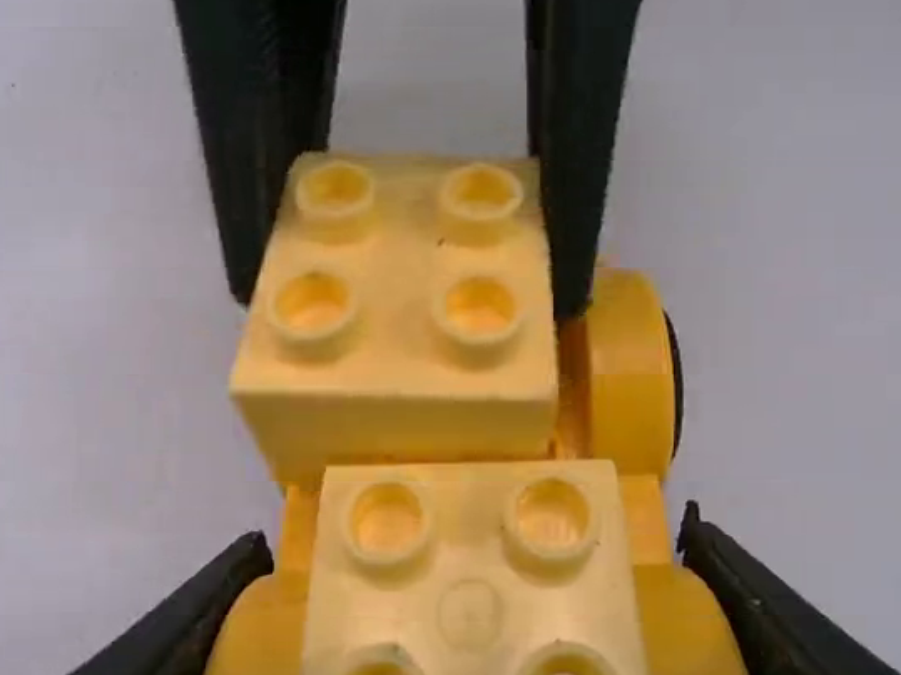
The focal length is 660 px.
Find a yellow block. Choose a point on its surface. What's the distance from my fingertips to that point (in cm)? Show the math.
Where the fingertips would meet: pixel (477, 564), depth ≈ 9.5 cm
Yellow block: pixel (398, 341), depth ≈ 6.9 cm
Ahead = object depth - fingertip depth = 6.9 - 9.5 = -2.6 cm
Right of the fingertips ≈ -0.8 cm
Down from the fingertips ≈ -3.3 cm
Total distance = sqrt(ahead^2 + right^2 + down^2) = sqrt((-2.6)^2 + (-0.8)^2 + (-3.3)^2) = 4.3 cm
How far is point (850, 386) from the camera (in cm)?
12.3
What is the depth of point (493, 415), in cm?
6.7
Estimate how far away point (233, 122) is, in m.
0.071
